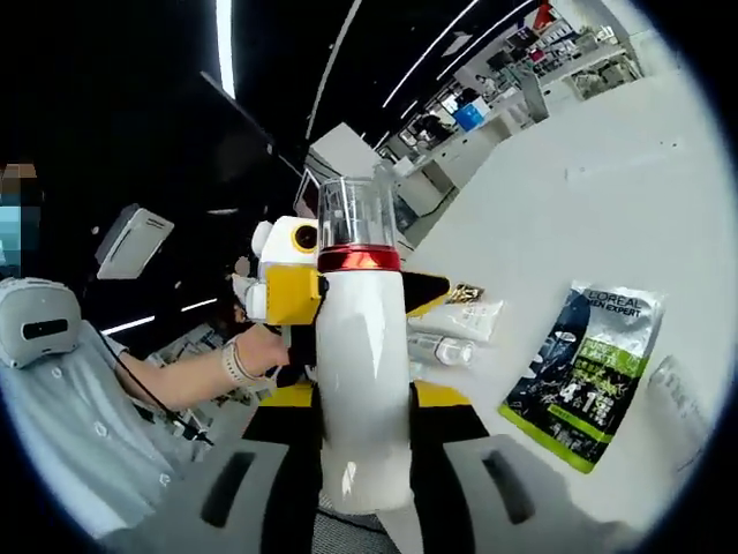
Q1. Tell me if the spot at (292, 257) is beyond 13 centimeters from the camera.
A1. Yes.

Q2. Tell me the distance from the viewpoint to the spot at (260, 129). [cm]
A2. 41.5 centimeters.

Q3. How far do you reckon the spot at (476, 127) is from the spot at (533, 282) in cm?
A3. 253.2 centimeters.

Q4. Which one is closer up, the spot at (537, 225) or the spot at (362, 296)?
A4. The spot at (362, 296).

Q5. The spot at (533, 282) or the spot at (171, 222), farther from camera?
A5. The spot at (171, 222).

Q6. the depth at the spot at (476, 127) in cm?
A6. 200.2 centimeters.

